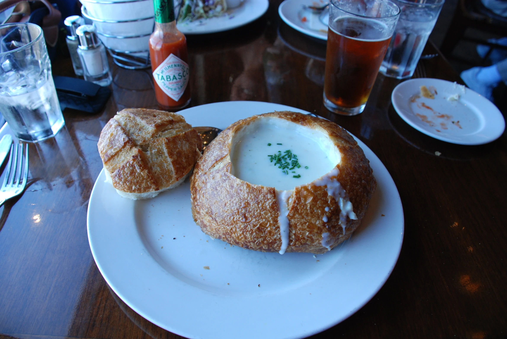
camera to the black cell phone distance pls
approx. 505 millimetres
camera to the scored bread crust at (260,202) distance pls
approx. 342 millimetres
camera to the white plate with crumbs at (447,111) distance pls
approx. 523 millimetres
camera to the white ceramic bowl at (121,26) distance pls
approx. 560 millimetres
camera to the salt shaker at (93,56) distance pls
approx. 525 millimetres
